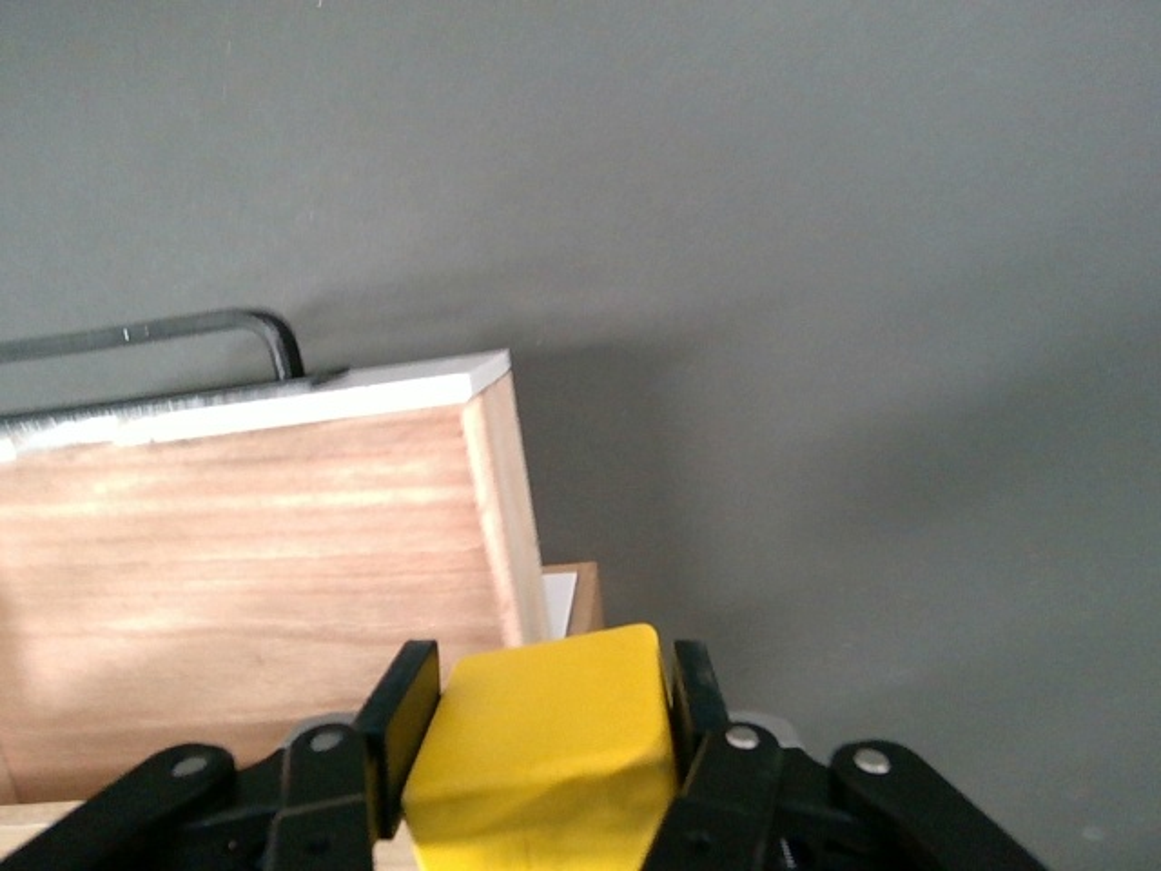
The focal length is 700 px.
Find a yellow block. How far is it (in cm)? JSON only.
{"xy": [541, 770], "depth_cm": 12.5}
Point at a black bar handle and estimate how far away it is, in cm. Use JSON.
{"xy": [280, 340], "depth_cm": 29.0}
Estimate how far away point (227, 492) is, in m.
0.34
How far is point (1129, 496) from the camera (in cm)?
43.9
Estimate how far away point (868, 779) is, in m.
0.10
